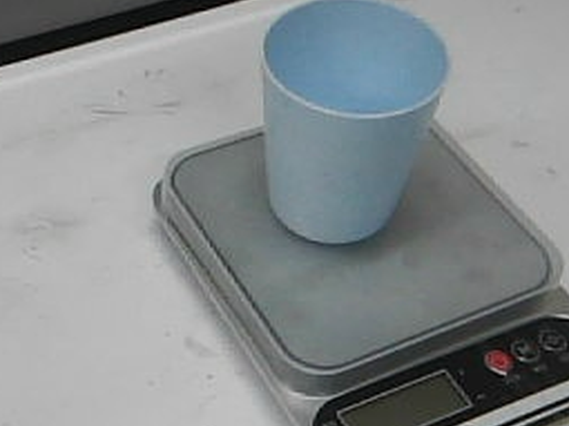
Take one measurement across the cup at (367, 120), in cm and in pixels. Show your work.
Actual span ≈ 6.5 cm
Endpoints: (266, 120), (431, 120)
Apparent span = 431 - 266 = 165 px
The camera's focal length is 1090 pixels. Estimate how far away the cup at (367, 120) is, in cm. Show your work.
Depth = focal length * actual span / apparent span = 1090 * 6.5 / 165 = 42.9 cm
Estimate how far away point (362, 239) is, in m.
0.486
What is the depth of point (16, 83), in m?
0.606
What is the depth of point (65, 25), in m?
0.625
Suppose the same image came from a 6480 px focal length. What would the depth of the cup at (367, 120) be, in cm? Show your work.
Depth = focal length * actual span / apparent span = 6480 * 6.5 / 165 = 255.3 cm
